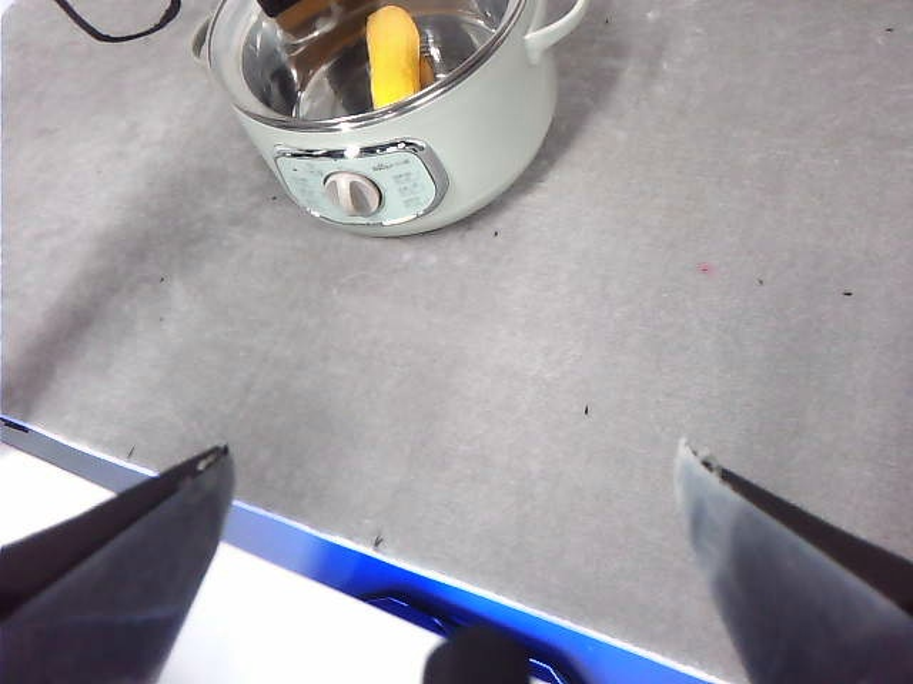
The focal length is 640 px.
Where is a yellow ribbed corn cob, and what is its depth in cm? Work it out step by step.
Position in the image: (391, 27)
Opposite edges: (370, 58), (418, 53)
Apparent span = √((418 − 370)² + (58 − 53)²) = 48 px
Real span ≈ 3.9 cm
Distance from the camera = focal length × real span / apparent span = 640 × 3.9 / 48 = 52.0 cm
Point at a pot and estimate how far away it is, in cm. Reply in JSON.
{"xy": [407, 167], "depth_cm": 43.2}
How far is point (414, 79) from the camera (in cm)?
51.1
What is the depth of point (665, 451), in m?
0.404
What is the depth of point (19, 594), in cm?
7.3
